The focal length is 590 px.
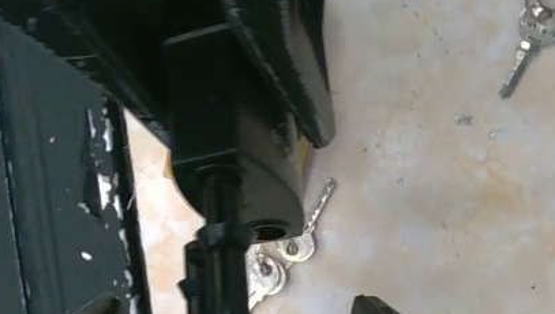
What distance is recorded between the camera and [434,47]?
11.05 inches

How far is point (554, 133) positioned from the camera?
26.9cm

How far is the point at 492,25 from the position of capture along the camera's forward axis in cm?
27.7

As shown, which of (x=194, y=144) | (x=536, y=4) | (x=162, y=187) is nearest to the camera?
(x=194, y=144)

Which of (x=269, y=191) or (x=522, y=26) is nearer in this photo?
(x=269, y=191)

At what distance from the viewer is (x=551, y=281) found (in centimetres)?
26.5

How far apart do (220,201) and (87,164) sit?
205 mm

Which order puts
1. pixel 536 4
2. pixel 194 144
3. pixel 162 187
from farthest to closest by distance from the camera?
pixel 162 187, pixel 536 4, pixel 194 144

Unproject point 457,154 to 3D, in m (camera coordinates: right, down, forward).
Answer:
(0.083, 0.000, 0.276)

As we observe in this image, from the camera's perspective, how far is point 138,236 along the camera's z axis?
12.06 inches

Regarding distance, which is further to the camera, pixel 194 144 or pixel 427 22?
pixel 427 22

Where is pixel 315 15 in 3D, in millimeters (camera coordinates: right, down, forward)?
(10, -36, 156)

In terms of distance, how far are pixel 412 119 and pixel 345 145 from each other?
33 millimetres

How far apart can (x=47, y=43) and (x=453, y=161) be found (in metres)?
0.20

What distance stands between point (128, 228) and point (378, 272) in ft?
0.42

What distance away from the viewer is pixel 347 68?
28.8 centimetres

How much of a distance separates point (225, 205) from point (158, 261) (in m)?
0.19

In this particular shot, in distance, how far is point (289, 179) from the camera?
146mm

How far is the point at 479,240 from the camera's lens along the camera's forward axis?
272mm

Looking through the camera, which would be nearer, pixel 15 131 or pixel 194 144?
pixel 194 144

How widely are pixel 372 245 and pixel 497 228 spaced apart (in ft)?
0.18

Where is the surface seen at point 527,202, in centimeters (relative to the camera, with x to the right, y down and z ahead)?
(11.3, 2.1, 26.9)

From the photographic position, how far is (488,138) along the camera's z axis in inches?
10.78
